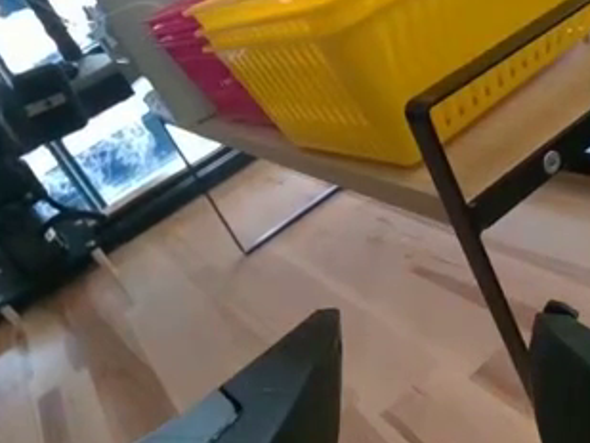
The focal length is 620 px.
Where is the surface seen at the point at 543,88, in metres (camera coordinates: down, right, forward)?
(-0.050, 0.094, 0.224)

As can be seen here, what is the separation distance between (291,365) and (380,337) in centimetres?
32.0

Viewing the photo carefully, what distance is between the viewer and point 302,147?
294 millimetres

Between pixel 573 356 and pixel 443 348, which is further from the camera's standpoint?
pixel 443 348

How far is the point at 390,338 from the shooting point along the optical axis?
0.385 metres

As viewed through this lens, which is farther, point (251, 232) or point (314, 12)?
point (251, 232)

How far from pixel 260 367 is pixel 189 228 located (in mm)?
638

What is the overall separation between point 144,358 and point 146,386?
4.1 cm

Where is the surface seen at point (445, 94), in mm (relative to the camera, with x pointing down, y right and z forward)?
(-36, 43, 172)

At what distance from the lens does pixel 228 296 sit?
53.0cm

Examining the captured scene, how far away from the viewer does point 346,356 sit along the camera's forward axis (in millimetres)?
390

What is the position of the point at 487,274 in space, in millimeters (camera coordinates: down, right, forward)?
(17, 61, 191)

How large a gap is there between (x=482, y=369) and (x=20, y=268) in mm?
543

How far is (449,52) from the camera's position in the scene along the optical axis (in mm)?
208

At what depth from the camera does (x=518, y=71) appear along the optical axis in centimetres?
22.2

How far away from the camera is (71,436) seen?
45.8 cm

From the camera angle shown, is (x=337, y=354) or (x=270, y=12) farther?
(x=270, y=12)

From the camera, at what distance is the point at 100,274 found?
0.715 metres

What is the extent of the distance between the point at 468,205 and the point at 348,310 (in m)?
0.261

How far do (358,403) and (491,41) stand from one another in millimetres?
219

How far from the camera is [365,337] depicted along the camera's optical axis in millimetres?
398

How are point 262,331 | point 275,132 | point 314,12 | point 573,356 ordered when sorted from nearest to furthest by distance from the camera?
point 573,356, point 314,12, point 275,132, point 262,331

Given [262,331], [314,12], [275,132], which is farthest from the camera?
[262,331]
